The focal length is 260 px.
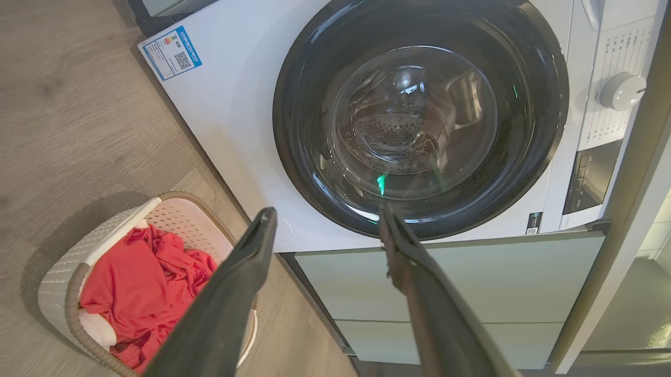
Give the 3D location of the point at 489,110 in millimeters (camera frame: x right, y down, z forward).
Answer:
(251, -114, 412)

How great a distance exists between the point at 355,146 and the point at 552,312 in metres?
0.77

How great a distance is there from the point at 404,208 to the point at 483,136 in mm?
199

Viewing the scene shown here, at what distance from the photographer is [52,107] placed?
366 millimetres

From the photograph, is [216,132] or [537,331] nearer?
[216,132]

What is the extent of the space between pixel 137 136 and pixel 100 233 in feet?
0.78

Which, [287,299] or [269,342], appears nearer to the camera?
[269,342]

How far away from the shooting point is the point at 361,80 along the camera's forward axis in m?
0.45

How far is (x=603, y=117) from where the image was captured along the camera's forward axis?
1.232 ft

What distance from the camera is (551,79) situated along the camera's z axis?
0.33 metres

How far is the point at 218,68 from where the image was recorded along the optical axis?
46.4 centimetres

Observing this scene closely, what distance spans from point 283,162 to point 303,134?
0.257ft

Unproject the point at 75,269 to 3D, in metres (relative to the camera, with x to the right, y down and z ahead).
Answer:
(-0.275, 0.094, 0.260)

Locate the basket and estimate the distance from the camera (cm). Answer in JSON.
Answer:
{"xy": [57, 282], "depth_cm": 27.3}

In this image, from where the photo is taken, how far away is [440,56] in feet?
1.28

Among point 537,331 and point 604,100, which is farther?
point 537,331

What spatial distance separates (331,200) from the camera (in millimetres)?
545

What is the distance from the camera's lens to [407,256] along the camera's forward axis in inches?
3.11
